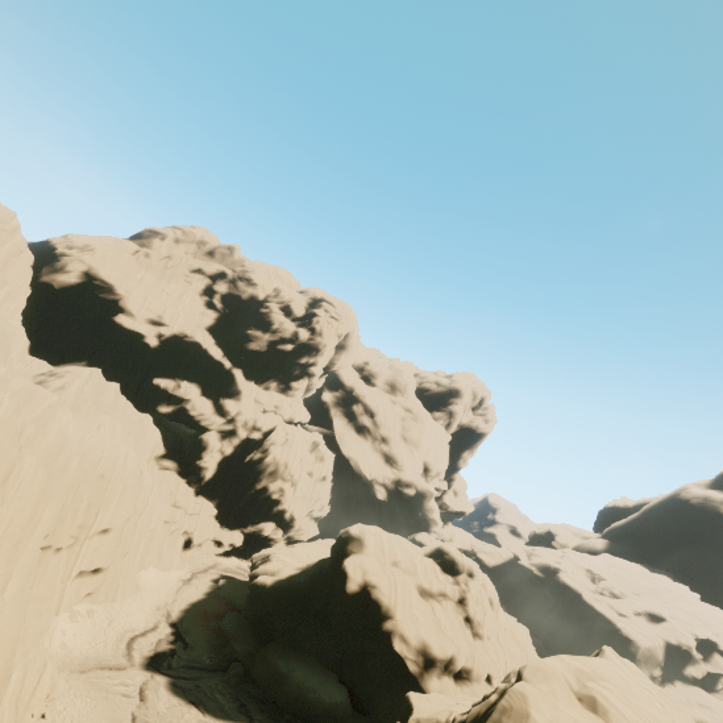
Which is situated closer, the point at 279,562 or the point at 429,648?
the point at 429,648

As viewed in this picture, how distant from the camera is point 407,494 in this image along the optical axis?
66.1 meters

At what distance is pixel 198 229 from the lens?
6685 centimetres

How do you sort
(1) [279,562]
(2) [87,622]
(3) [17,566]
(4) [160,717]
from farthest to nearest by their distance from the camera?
(1) [279,562], (2) [87,622], (3) [17,566], (4) [160,717]

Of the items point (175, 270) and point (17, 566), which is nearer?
point (17, 566)

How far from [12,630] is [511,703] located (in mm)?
22069

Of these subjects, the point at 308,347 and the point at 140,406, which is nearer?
the point at 140,406

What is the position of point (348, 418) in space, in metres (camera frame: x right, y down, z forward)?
(-2.31, 10.57, 76.92)

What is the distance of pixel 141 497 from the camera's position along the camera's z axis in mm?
32407

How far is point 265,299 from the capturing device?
6325cm

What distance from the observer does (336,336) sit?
210ft

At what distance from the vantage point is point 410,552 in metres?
31.2

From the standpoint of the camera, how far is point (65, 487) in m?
25.7

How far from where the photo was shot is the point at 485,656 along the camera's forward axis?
27.7 m

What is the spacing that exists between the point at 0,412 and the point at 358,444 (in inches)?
2055

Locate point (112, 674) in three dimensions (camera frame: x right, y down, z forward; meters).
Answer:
(-13.67, 17.32, 23.11)

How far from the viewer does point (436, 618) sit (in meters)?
27.4

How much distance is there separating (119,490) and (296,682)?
17882 mm

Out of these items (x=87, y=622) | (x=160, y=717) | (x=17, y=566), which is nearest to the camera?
(x=160, y=717)

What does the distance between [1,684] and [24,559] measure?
693 centimetres

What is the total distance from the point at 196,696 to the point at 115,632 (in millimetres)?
7525

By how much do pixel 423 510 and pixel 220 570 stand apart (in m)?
33.0

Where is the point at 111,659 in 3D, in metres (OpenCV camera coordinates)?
(-14.50, 17.35, 24.42)
